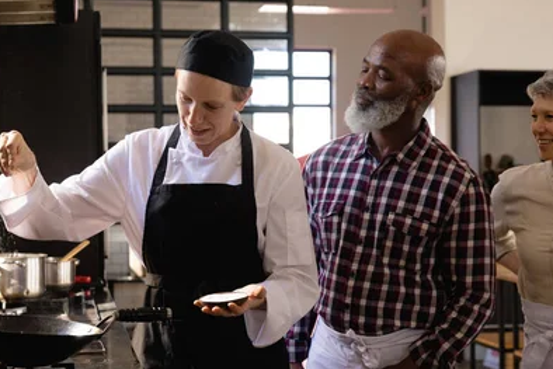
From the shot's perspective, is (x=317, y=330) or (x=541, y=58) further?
(x=541, y=58)

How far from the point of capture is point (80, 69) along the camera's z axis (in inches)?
159

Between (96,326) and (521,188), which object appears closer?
(96,326)

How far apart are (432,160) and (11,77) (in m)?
2.16

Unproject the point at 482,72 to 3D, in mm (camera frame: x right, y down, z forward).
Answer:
(1469, -802, 6686)

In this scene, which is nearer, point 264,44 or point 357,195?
point 357,195

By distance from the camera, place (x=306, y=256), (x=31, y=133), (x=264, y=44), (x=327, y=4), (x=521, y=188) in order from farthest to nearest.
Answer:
(x=327, y=4) → (x=264, y=44) → (x=31, y=133) → (x=521, y=188) → (x=306, y=256)

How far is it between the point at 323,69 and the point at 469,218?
9.57 m

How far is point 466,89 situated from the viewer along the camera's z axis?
6.84 meters

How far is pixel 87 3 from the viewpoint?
5607 mm

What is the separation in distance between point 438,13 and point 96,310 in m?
5.09

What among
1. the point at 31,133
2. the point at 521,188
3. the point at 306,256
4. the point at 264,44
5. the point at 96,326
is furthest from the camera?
the point at 264,44

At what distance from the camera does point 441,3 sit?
7037 millimetres

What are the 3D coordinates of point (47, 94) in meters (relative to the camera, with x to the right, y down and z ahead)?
(-0.98, -0.38, 4.02)

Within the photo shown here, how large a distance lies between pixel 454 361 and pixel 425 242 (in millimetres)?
316

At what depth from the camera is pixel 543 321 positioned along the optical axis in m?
2.76

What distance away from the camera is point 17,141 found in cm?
205

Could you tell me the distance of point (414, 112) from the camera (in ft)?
8.40

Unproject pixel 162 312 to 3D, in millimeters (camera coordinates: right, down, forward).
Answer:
(-220, 245, 1798)

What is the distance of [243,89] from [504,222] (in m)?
1.11

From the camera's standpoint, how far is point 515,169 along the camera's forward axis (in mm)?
2999

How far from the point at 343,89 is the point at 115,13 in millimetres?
4007

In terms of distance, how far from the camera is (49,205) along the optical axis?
7.24 feet
